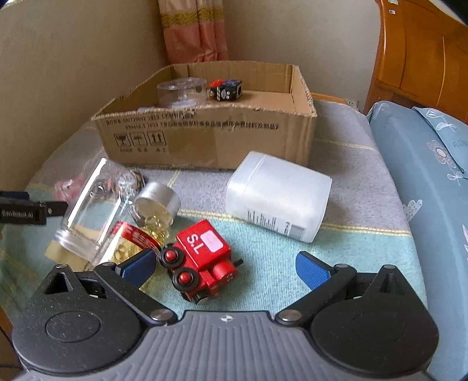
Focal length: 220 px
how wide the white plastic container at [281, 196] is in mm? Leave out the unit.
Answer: 82
